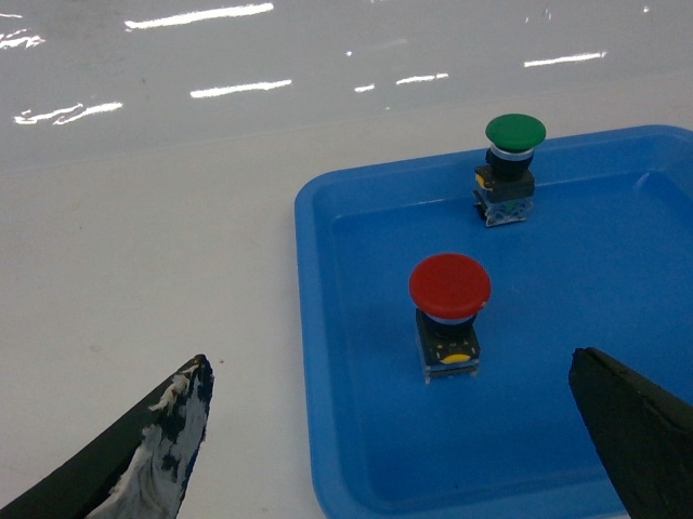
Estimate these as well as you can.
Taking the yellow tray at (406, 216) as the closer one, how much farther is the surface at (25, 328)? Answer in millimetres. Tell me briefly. I don't see a yellow tray.
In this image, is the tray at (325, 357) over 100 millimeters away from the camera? Yes
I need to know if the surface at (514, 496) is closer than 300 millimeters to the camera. Yes
